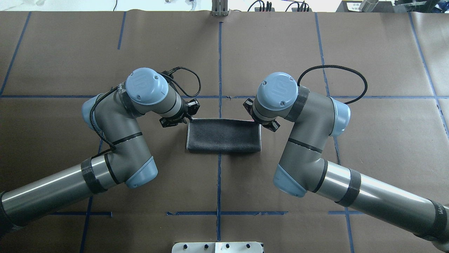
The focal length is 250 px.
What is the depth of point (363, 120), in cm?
86.4
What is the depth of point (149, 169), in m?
0.546
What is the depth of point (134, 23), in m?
1.003
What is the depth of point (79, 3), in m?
1.198
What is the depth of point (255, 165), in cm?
81.1
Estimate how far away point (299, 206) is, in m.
0.764
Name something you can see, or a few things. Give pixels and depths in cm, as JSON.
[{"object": "aluminium frame post", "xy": [219, 7], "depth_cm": 99.2}]
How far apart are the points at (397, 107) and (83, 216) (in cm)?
112.1
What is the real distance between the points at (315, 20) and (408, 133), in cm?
56.1
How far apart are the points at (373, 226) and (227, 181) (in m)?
0.463
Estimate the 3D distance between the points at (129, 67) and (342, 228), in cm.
91.5
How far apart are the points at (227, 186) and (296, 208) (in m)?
0.225
